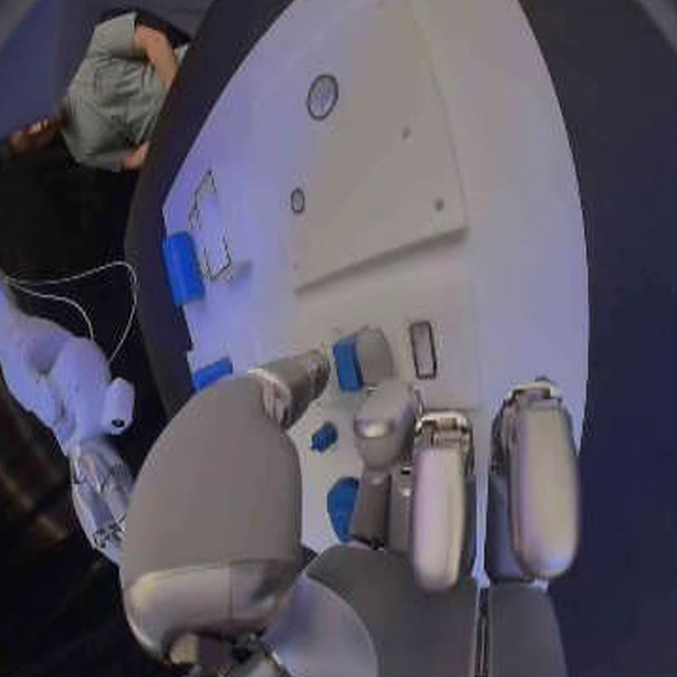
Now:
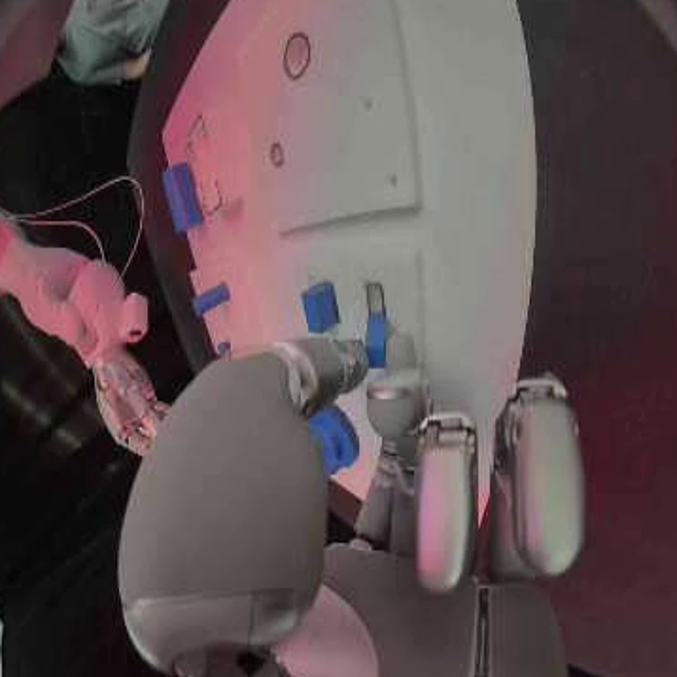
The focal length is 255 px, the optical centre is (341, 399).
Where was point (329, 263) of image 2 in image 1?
[358, 313]
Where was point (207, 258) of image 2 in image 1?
[207, 334]
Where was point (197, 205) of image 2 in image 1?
[199, 272]
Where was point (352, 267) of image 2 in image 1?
[387, 312]
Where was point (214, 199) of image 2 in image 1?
[221, 258]
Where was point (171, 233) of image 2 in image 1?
[168, 308]
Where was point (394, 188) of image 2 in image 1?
[439, 213]
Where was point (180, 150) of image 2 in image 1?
[183, 219]
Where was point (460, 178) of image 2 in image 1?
[503, 197]
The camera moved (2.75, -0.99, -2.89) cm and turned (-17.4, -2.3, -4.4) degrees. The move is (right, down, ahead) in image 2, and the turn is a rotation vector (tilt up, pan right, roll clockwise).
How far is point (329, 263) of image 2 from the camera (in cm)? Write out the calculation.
Match in image 1: (358, 313)
Lens distortion: too large to triangulate
Estimated depth ≈ 14.8 cm
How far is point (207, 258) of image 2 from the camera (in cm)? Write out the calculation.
Match in image 1: (207, 334)
Lens distortion: too large to triangulate
Estimated depth ≈ 26.5 cm
